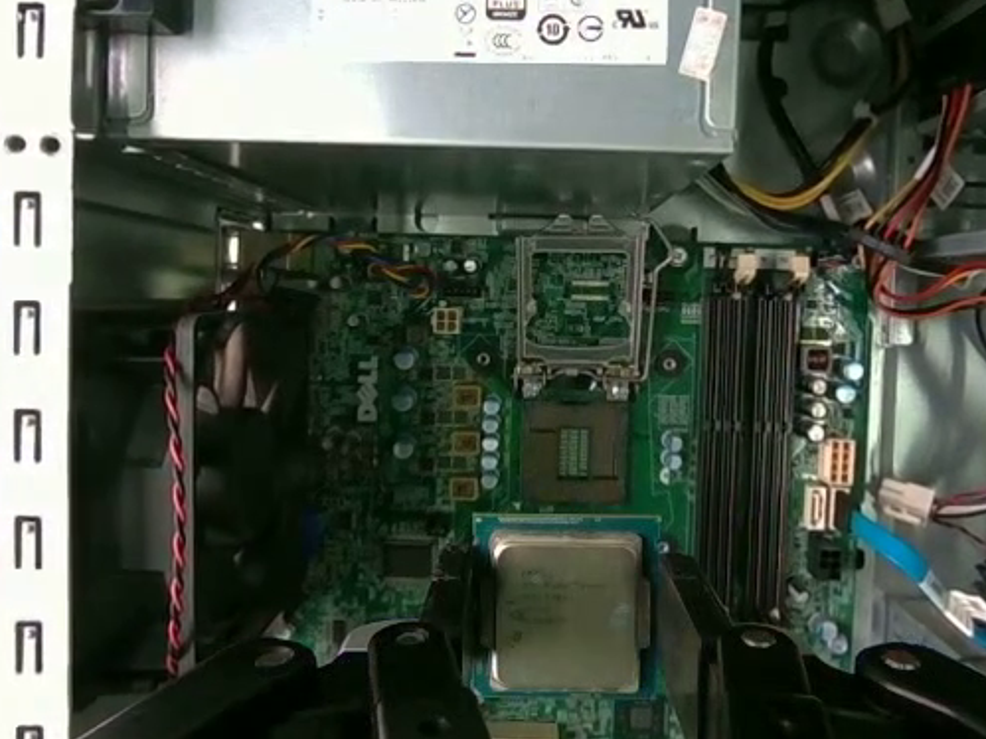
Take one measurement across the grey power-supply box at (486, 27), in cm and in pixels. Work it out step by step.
Physical size ~ 11.9 cm
Edges: (192, 27), (738, 27)
Apparent size = 738 - 192 = 546 px
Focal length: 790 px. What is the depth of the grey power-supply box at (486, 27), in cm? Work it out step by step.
Depth = focal length * physical size / apparent size = 790 * 11.9 / 546 = 17.2 cm
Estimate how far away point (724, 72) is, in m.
0.171
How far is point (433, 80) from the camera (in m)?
0.171
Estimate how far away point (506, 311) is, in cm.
31.4
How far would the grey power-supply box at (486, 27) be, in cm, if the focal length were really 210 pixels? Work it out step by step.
Depth = focal length * physical size / apparent size = 210 * 11.9 / 546 = 4.6 cm
